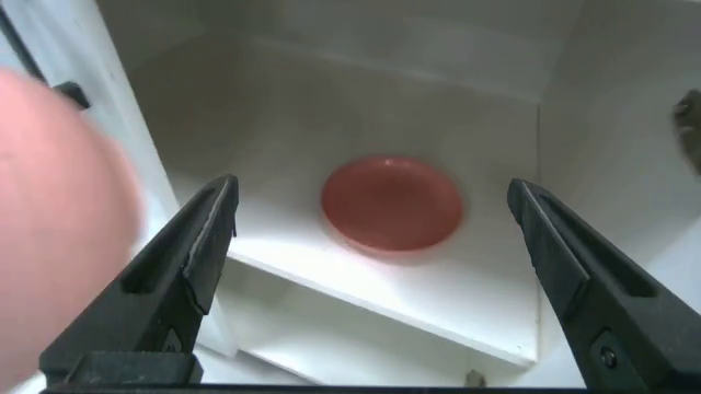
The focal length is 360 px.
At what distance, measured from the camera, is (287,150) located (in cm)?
55.0

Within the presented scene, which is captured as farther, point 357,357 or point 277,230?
point 357,357

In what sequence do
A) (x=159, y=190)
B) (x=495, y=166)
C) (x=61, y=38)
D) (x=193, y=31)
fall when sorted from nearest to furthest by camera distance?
(x=61, y=38) → (x=159, y=190) → (x=495, y=166) → (x=193, y=31)

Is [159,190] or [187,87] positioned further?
[187,87]

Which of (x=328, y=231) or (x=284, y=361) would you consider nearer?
(x=328, y=231)

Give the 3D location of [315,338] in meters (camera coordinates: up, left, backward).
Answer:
(-0.242, 0.059, -0.612)

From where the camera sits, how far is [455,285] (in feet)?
1.26

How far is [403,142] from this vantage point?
587 mm

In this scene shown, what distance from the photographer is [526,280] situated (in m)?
0.40

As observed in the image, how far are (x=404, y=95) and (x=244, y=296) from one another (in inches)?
19.04

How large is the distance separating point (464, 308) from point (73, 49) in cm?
40.8

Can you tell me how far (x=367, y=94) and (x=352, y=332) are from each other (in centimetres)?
44.0

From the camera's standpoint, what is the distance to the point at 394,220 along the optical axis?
0.44 metres

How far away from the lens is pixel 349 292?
368mm

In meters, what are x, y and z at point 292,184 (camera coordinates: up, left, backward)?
(0.018, 0.079, -0.493)

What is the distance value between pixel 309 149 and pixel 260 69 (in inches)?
10.89

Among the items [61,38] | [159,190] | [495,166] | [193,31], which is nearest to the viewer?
[61,38]

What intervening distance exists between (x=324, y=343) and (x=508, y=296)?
34.2 cm

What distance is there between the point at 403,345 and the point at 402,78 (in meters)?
0.51

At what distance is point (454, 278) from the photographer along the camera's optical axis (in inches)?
15.40

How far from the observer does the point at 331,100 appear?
0.67 meters

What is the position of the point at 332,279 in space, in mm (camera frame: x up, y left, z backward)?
(-87, 19, -378)

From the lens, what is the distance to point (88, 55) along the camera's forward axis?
265 millimetres
